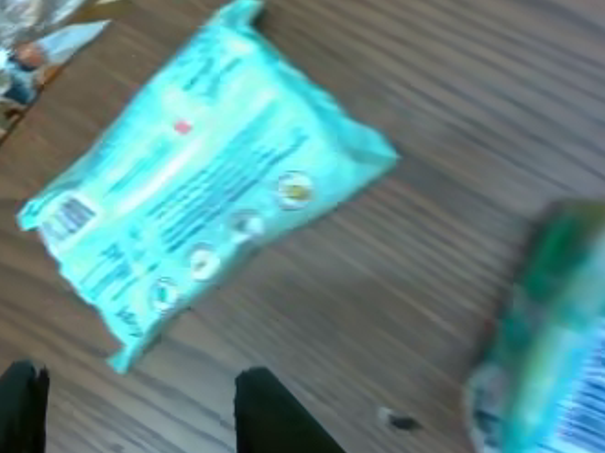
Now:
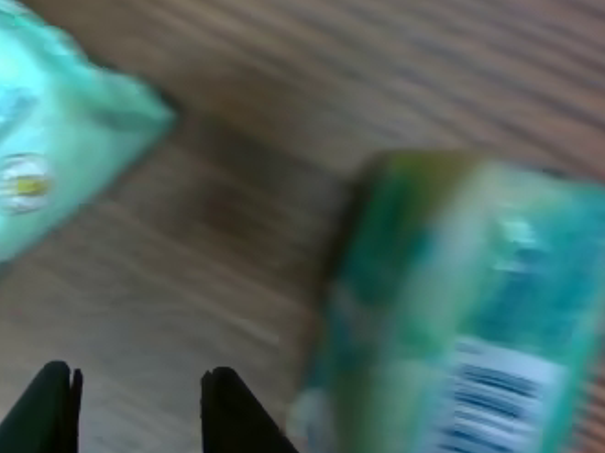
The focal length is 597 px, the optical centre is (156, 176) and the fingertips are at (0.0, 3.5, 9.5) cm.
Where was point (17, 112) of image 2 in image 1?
[295, 143]
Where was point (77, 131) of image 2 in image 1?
[334, 160]
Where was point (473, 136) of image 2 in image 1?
out of view
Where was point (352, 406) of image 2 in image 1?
[518, 367]
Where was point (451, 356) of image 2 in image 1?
[597, 331]
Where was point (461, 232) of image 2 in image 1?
out of view
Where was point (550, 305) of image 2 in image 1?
out of view
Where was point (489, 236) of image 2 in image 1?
out of view
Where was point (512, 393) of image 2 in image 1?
out of view
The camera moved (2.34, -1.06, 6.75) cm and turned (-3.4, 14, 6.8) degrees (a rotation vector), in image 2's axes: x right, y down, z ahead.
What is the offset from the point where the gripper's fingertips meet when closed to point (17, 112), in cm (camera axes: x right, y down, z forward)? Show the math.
In image 1: (295, 143)
Lens distortion: small
Without the rotation = (295, 143) rotated by (3.4, -14, -6.8) degrees = (140, 101)
Disparity in x = 140 - 17 = 123 px
Pixels from centre = 140 - 156 = -16 px
Depth = (focal length × move right - pixels from centre × move ahead) / disparity = (597 × 2.34 - (-16) × 6.75) / 123 = (1396.98 - (-108)) / 123 = 1504.98 / 123 = 12.2 cm
Right of the camera = (x - centre x) × depth / focal length = (17 - 156) × 12.2 / 597 = -2.8 cm
Down from the camera = (y - centre y) × depth / focal length = (112 - 176) × 12.2 / 597 = -1.3 cm
Offset = (right, down, depth) - fingertips = (-2.8, -1.3, 12.2) - (0.0, 3.5, 9.5) = (-2.8, -4.8, 2.7) cm
Would closing now pinch that exact spot? no
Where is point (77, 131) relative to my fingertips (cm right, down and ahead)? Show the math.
In image 1: (334, 160)
Lens distortion: small
Without the rotation = (334, 160) rotated by (3.4, -14, -6.8) degrees = (179, 114)
Disparity in x = 179 - 77 = 102 px
Pixels from centre = 179 - 156 = 23 px
Depth = (focal length × move right - pixels from centre × move ahead) / disparity = (597 × 2.34 - 23 × 6.75) / 102 = (1396.98 - 155.25) / 102 = 1241.73 / 102 = 12.2 cm
Right of the camera = (x - centre x) × depth / focal length = (77 - 156) × 12.2 / 597 = -1.6 cm
Down from the camera = (y - centre y) × depth / focal length = (131 - 176) × 12.2 / 597 = -0.9 cm
Offset = (right, down, depth) - fingertips = (-1.6, -0.9, 12.2) - (0.0, 3.5, 9.5) = (-1.6, -4.4, 2.7) cm
Would closing now pinch that exact spot? no
